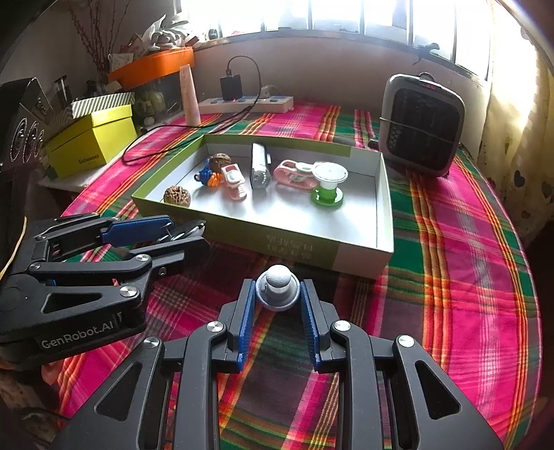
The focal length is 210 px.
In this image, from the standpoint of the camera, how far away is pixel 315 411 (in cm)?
9.3

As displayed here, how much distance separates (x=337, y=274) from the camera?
0.156m

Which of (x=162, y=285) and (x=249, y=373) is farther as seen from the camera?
(x=162, y=285)

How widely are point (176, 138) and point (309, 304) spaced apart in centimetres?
41.6

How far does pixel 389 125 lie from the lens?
0.228m

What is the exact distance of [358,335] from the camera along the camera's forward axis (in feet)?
0.233

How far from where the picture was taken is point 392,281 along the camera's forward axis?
14.7cm

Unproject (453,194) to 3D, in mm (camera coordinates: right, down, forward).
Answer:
(250, -53, 219)

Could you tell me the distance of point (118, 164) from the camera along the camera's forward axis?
33.3 centimetres

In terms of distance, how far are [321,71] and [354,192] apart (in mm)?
457

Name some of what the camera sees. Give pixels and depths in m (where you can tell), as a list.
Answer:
- box [384,222]
- small grey-white knob [278,289]: 0.107 m

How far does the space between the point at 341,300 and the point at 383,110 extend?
252mm

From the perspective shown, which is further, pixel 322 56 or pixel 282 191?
pixel 322 56

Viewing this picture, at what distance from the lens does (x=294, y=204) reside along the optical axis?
8.30 inches

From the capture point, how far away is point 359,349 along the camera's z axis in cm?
6.4

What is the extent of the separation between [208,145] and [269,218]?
0.169m

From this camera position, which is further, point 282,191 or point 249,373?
point 282,191

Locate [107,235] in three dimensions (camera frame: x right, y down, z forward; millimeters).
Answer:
(-115, 2, 112)
